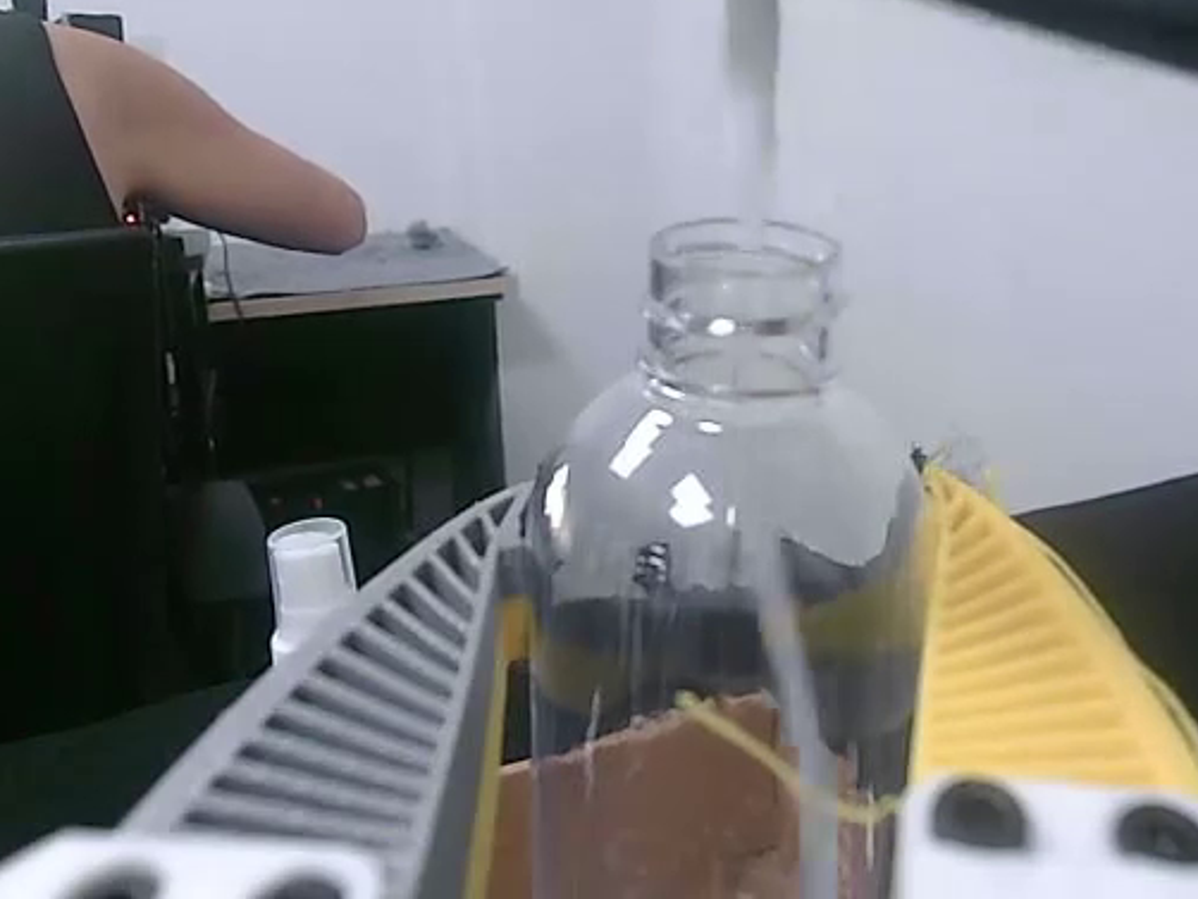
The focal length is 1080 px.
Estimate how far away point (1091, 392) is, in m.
0.93
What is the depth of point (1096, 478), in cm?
93.6
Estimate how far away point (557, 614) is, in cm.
11.9
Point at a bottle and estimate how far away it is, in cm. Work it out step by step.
Location: (726, 516)
Opposite edges: (530, 559), (924, 559)
Size in the image = 924 - 530 = 394 px
Real size ~ 4.3 cm
Depth = focal length * real size / size in the image = 1080 * 4.3 / 394 = 11.8 cm
